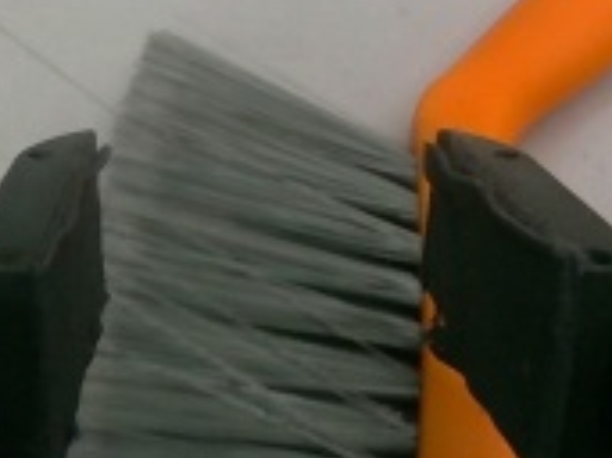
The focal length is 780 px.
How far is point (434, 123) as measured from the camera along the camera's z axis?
0.526 ft

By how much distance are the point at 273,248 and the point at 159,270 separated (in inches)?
0.90

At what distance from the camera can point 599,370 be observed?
0.075 metres

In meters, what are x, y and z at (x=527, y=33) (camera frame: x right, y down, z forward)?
(0.045, -0.040, 0.165)

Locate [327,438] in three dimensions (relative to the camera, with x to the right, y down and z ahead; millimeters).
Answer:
(3, 33, 131)

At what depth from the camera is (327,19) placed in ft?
0.586

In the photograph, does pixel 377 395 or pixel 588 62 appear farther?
pixel 588 62

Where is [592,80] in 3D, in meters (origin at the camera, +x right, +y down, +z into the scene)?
(0.058, -0.031, 0.167)

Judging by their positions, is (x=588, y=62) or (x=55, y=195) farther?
(x=588, y=62)

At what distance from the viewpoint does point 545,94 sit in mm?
162

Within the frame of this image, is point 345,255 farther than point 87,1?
No

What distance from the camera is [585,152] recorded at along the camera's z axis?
164 mm

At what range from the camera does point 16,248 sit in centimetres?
7.1

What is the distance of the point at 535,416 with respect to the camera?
3.10 inches

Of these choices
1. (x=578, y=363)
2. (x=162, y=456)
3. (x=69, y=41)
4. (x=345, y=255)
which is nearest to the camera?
(x=578, y=363)

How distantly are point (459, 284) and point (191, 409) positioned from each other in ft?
0.199

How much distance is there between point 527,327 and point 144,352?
0.080 m

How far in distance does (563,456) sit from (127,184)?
10.9 centimetres

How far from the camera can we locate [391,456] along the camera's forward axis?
13.0cm

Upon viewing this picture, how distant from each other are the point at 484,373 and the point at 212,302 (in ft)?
0.226

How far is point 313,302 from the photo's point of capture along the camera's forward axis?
146mm

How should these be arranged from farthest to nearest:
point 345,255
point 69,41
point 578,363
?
point 69,41 → point 345,255 → point 578,363
